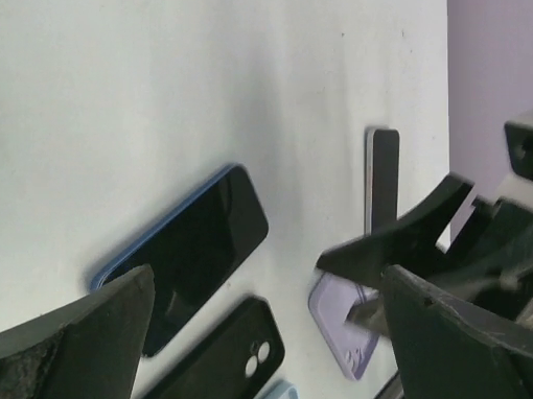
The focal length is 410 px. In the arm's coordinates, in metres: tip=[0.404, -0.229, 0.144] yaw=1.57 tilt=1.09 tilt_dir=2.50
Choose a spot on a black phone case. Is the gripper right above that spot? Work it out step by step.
Black phone case: pixel (207, 391)
Going straight down, the gripper lands at: (95, 237)
Gap right in the image: about 0.080 m
Gap up in the image: about -0.126 m
Image right, in the arm's axes = (cos(yaw), sin(yaw)) = (cos(1.57), sin(1.57)) = (0.001, 1.000)
Image up, in the arm's axes = (-sin(yaw), cos(yaw)) = (-1.000, 0.001)
Move = gap right * image right + gap up * image up = 0.080 * (0.001, 1.000) + (-0.126) * (-1.000, 0.001) = (0.126, 0.080) m
Target = tip + move = (0.404, -0.229) + (0.126, 0.080) = (0.530, -0.149) m
Distance to move = sqrt(0.126^2 + 0.080^2) = 0.149 m
Lined up (within 0.02 m)? 0.149 >= 0.02, so no
